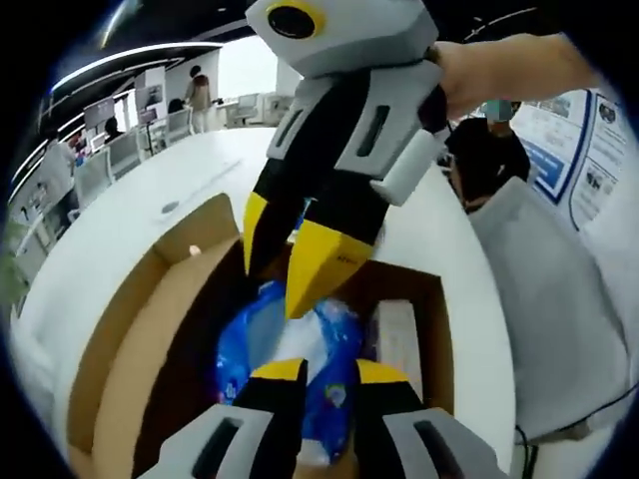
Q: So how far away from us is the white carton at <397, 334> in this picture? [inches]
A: 5.1
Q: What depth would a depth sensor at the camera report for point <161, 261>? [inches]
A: 7.8
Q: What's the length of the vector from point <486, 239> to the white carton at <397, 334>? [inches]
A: 13.5
